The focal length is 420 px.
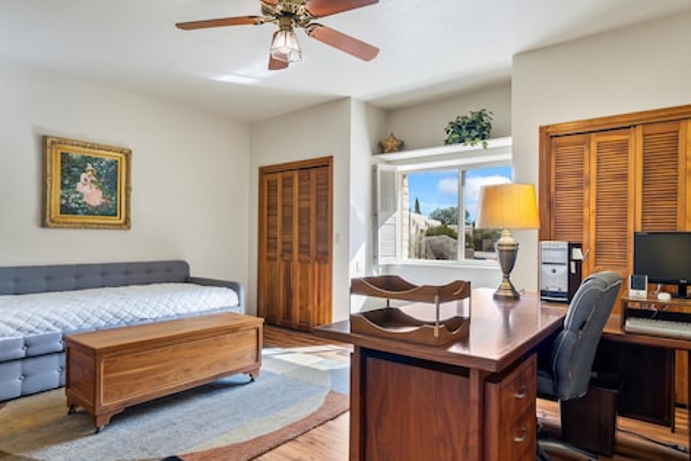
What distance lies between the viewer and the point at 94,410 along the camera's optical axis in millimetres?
2578

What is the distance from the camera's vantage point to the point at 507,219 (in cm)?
245

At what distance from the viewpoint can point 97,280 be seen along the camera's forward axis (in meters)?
4.51

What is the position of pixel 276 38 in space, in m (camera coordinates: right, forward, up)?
(-0.39, 2.52, 1.12)

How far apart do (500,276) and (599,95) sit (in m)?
1.91

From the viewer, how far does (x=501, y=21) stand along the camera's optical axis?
9.57ft

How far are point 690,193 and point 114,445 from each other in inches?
155

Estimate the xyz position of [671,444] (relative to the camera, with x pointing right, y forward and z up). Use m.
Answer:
(1.83, 2.18, -1.20)

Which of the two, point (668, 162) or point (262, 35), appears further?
point (262, 35)

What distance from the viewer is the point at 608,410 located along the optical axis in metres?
2.09

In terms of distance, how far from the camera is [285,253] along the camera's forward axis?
5.56 metres

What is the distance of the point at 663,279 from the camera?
2.16 metres

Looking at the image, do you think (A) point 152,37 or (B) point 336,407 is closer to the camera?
(B) point 336,407

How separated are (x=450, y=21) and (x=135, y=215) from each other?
12.7 ft

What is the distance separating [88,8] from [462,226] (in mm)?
3709

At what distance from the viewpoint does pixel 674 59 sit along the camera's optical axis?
272 centimetres

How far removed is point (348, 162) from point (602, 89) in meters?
2.60

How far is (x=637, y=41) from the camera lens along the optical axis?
287 centimetres

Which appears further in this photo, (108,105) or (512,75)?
(108,105)

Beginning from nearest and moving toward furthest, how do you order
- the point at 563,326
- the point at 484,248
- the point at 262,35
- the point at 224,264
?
the point at 563,326 < the point at 262,35 < the point at 484,248 < the point at 224,264

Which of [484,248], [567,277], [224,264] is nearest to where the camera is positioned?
[567,277]

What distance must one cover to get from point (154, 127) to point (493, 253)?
407 centimetres

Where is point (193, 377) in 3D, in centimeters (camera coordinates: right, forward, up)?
(-105, 303, -103)
